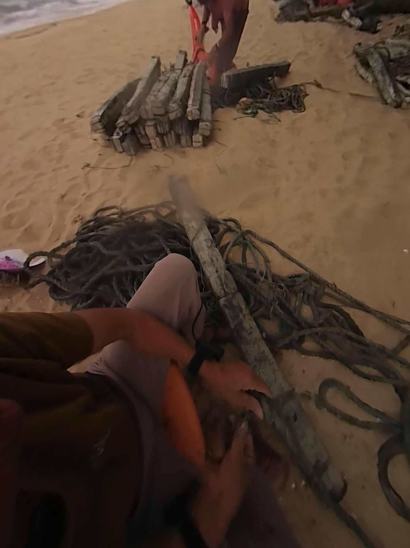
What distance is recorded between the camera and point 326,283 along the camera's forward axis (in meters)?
0.92

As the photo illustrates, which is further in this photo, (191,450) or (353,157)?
(353,157)

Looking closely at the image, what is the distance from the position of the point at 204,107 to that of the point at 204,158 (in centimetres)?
79.4

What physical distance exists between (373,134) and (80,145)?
301.3cm

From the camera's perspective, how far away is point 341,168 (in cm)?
155.6

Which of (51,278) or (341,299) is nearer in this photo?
(341,299)

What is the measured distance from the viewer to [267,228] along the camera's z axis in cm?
113.9

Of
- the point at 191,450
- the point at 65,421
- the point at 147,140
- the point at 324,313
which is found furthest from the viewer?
the point at 147,140

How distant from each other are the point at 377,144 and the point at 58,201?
2.83 m

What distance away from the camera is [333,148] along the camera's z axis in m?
1.73

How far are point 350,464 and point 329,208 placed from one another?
133.0cm

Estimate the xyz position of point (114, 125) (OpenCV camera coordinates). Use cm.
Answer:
(-89.0, -146.0, 181.1)

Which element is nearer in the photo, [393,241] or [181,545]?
[181,545]

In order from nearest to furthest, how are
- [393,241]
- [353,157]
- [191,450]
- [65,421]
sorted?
[65,421] < [191,450] < [393,241] < [353,157]

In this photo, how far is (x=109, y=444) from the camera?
26.9 cm

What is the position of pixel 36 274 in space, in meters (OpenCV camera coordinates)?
(-0.894, 0.004, 0.963)

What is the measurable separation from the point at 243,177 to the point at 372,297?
44.35 inches

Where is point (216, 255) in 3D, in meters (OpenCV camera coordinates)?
(0.051, -0.075, 0.761)

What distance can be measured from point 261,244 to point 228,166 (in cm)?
85.4

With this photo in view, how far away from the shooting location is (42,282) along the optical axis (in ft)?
3.23

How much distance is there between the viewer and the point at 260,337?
0.66m

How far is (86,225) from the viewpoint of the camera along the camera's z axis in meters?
1.24

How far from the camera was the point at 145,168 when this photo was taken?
1.72 metres
